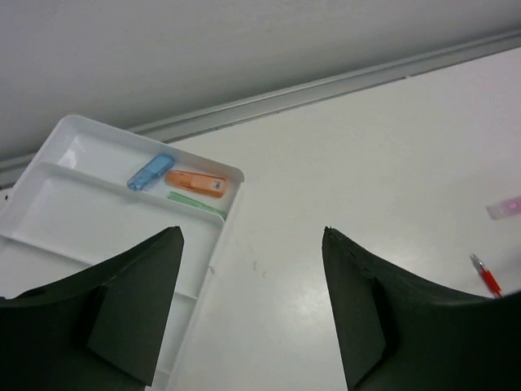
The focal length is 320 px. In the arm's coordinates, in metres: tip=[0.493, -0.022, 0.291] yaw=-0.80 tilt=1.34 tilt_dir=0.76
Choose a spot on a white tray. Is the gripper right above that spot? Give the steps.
White tray: pixel (57, 212)
Spot straight below the gripper: (247, 310)
Error right in the picture ~ -0.256 m
Error up in the picture ~ 0.122 m
Picture right, in the arm's axes = (cos(yaw), sin(yaw)) = (cos(-0.80), sin(-0.80)) = (0.697, -0.717)
Picture up, in the arm's axes = (-sin(yaw), cos(yaw)) = (0.717, 0.697)
Move = error right * picture right + error up * picture up = -0.256 * (0.697, -0.717) + 0.122 * (0.717, 0.697) = (-0.091, 0.269) m
Goal = tip + move = (0.493, -0.022) + (-0.091, 0.269) = (0.402, 0.247) m
Distance to move = sqrt((-0.091)**2 + 0.269**2) = 0.284 m
Lined up (within 0.02 m)? 0.284 >= 0.02, so no
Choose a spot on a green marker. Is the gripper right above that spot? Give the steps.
Green marker: pixel (186, 200)
Spot straight below the gripper: (247, 310)
Error right in the picture ~ -0.085 m
Error up in the picture ~ 0.139 m
Picture right, in the arm's axes = (cos(yaw), sin(yaw)) = (cos(-0.80), sin(-0.80)) = (0.697, -0.717)
Picture up, in the arm's axes = (-sin(yaw), cos(yaw)) = (0.717, 0.697)
Move = error right * picture right + error up * picture up = -0.085 * (0.697, -0.717) + 0.139 * (0.717, 0.697) = (0.040, 0.158) m
Goal = tip + move = (0.493, -0.022) + (0.040, 0.158) = (0.533, 0.136) m
Distance to move = sqrt(0.040**2 + 0.158**2) = 0.163 m
Lined up (within 0.02 m)? 0.163 >= 0.02, so no
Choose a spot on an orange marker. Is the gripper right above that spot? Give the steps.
Orange marker: pixel (196, 183)
Spot straight below the gripper: (247, 310)
Error right in the picture ~ -0.074 m
Error up in the picture ~ 0.165 m
Picture right, in the arm's axes = (cos(yaw), sin(yaw)) = (cos(-0.80), sin(-0.80)) = (0.697, -0.717)
Picture up, in the arm's axes = (-sin(yaw), cos(yaw)) = (0.717, 0.697)
Move = error right * picture right + error up * picture up = -0.074 * (0.697, -0.717) + 0.165 * (0.717, 0.697) = (0.067, 0.168) m
Goal = tip + move = (0.493, -0.022) + (0.067, 0.168) = (0.560, 0.146) m
Distance to move = sqrt(0.067**2 + 0.168**2) = 0.181 m
Lined up (within 0.02 m)? 0.181 >= 0.02, so no
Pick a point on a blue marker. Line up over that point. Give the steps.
Blue marker: pixel (151, 171)
Spot straight below the gripper: (247, 310)
Error right in the picture ~ -0.136 m
Error up in the picture ~ 0.178 m
Picture right, in the arm's axes = (cos(yaw), sin(yaw)) = (cos(-0.80), sin(-0.80)) = (0.697, -0.717)
Picture up, in the arm's axes = (-sin(yaw), cos(yaw)) = (0.717, 0.697)
Move = error right * picture right + error up * picture up = -0.136 * (0.697, -0.717) + 0.178 * (0.717, 0.697) = (0.033, 0.222) m
Goal = tip + move = (0.493, -0.022) + (0.033, 0.222) = (0.526, 0.200) m
Distance to move = sqrt(0.033**2 + 0.222**2) = 0.224 m
Lined up before the move (within 0.02 m)? 0.224 >= 0.02, so no
